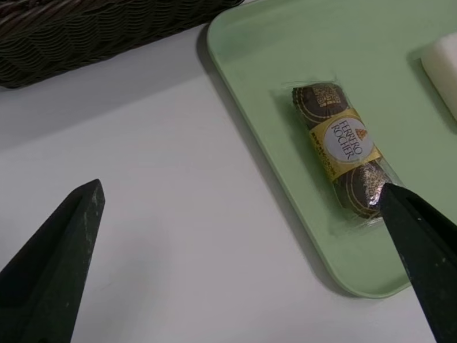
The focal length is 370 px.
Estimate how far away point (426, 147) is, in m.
0.310
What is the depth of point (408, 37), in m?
0.344
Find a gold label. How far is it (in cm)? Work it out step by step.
Location: (346, 149)
Opposite edges: (330, 118), (355, 167)
Size in pixels = √((355 - 330)² + (167 - 118)²) = 55 px
Physical size ≈ 4.2 cm
Depth = focal length · physical size / size in pixels = 370 · 4.2 / 55 = 28.3 cm
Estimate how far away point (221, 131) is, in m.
0.304
